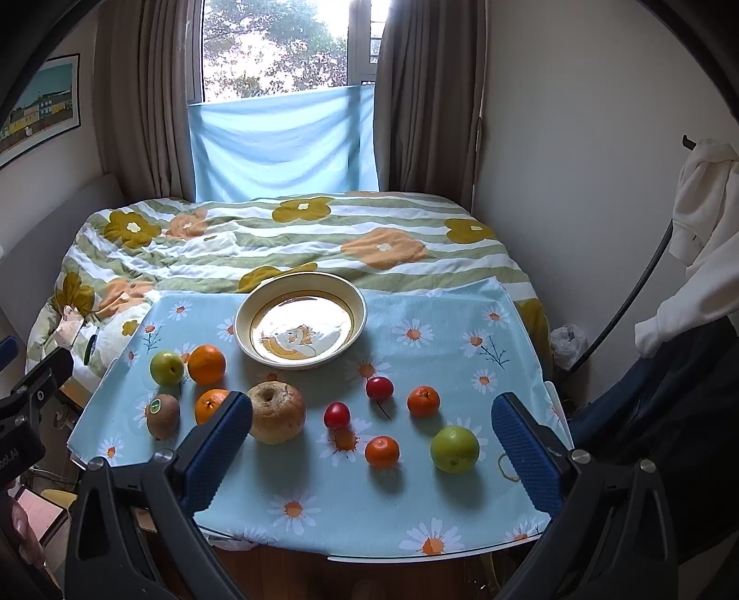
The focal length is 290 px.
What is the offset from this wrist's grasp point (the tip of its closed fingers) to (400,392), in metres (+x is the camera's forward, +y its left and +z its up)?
(0.220, -0.037, -0.060)

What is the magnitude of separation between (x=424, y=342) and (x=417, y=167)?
1.302 meters

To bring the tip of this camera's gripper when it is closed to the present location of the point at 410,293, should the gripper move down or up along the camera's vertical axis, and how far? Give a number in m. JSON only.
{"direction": "up", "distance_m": 0.097}

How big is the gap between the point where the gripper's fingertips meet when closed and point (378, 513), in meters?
0.196

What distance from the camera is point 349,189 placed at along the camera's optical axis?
1572 millimetres

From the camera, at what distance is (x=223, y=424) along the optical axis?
87 millimetres

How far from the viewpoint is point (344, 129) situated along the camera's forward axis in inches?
52.34

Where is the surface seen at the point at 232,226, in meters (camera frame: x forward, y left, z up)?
(1.041, 0.574, 0.368)

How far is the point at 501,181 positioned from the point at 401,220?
53.7 cm

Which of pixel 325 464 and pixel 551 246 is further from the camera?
pixel 551 246

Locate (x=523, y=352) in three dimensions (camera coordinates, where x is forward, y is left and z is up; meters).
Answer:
(0.386, -0.235, -0.057)

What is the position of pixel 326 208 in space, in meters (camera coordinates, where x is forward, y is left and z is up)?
(1.134, 0.183, 0.451)

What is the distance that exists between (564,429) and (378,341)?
0.282 m

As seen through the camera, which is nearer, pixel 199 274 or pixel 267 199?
pixel 199 274

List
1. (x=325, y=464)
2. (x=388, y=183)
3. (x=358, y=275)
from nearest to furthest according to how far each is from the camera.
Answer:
(x=325, y=464) < (x=358, y=275) < (x=388, y=183)

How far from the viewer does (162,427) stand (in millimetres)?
260

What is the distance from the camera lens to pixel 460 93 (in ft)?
3.523

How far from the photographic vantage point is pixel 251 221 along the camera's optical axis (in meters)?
1.070

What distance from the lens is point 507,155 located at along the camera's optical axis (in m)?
1.015

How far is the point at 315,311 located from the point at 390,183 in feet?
4.240

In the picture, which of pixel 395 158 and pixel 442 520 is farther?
pixel 395 158

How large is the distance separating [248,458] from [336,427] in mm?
111

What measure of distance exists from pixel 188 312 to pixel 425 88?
1429 millimetres

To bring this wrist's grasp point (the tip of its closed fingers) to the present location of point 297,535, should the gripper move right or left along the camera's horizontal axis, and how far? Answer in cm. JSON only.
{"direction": "left", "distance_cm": 7.3}

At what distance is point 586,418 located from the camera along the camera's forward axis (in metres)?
0.406

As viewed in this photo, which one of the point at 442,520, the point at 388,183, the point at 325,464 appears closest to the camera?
the point at 442,520

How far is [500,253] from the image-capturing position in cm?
87.3
